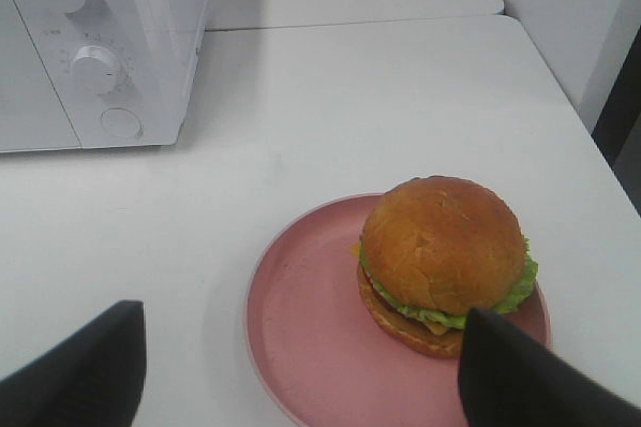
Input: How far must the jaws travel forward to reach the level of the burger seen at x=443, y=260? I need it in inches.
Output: 6.8 inches
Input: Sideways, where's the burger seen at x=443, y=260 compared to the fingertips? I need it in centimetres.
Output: 7.5 centimetres right
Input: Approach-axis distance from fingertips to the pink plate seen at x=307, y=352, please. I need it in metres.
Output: 0.205 metres
